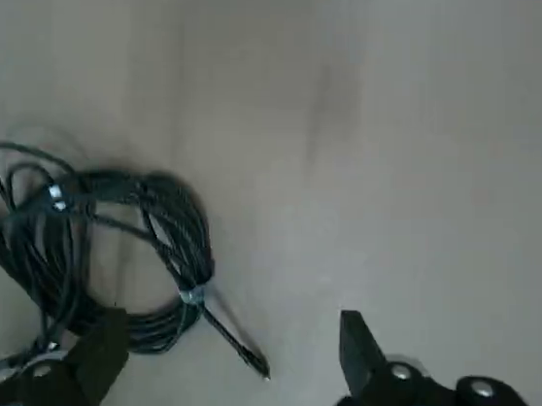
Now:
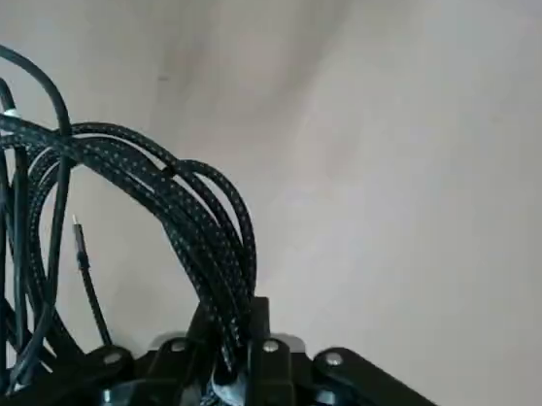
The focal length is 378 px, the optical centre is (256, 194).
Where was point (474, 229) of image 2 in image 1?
[445, 358]
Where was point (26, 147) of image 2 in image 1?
moved
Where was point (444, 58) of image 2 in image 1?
[331, 185]
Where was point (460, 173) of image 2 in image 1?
[402, 300]
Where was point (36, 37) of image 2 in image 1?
out of view
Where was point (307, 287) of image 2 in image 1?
out of view
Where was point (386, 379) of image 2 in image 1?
on the gripper
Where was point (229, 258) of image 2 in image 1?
moved
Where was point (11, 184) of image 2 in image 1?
moved
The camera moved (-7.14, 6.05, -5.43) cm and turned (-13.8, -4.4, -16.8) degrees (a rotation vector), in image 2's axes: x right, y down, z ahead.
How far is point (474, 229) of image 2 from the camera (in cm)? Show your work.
Match in image 1: (445, 358)
Lens distortion: small
With the camera's turn undone = (445, 358) rotated by (13.8, 4.4, 16.8) degrees = (423, 311)
Disparity in y = 311 − 229 = 82 px
Pixels from centre = 311 − 194 = 117 px
Depth = (focal length × move down − pixels from centre × move ahead) / disparity = (378 × 6.05 − 117 × (-5.43)) / 82 = (2286.9 − (-635.31)) / 82 = 2922.21 / 82 = 35.6 cm
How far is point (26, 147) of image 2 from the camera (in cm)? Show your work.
Match in image 1: it moved, so can't triangulate
Depth by eye ≈ 15.8 cm
